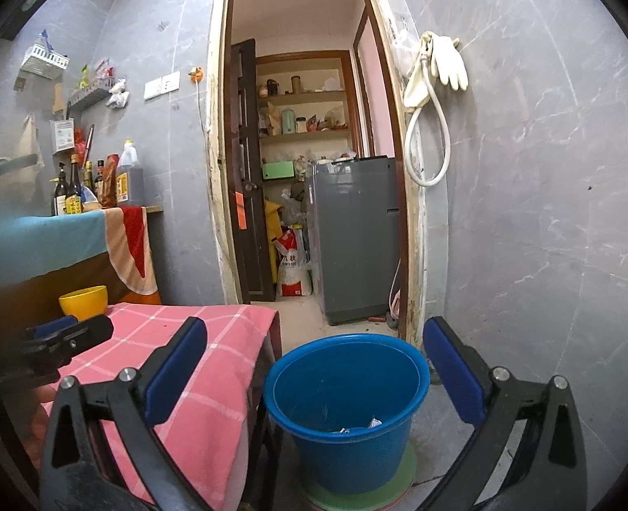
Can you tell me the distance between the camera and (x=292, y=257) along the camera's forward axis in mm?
1773

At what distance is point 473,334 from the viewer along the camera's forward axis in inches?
27.26

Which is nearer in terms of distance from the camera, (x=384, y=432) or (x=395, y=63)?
(x=384, y=432)

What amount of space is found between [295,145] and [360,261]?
1.289 metres

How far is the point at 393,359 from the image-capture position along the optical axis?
431 mm

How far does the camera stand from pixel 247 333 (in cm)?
38.4

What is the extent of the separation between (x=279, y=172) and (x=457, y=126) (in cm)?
143.6

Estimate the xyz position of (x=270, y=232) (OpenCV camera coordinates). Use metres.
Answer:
(-0.310, -0.162, 1.777)

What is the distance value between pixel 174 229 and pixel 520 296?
3.644 feet

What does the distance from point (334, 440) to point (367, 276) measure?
1075 mm

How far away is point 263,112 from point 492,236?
1.947m

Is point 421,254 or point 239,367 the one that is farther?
point 421,254

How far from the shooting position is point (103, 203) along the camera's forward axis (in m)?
0.636

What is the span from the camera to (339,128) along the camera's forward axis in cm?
194.1

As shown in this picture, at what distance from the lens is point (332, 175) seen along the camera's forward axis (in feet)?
3.819

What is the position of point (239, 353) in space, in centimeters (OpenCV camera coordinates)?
(-10.4, 13.8, 32.4)

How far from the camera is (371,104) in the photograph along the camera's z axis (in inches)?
64.59

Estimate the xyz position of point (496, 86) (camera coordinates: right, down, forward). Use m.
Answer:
(0.475, -0.431, 0.406)

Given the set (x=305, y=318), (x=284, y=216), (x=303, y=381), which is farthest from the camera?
(x=284, y=216)

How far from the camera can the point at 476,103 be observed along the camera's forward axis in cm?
52.0

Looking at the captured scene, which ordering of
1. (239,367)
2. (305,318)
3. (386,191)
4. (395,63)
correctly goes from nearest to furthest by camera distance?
(239,367)
(395,63)
(386,191)
(305,318)

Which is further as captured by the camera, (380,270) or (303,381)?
(380,270)

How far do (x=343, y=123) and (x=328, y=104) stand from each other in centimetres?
23.1
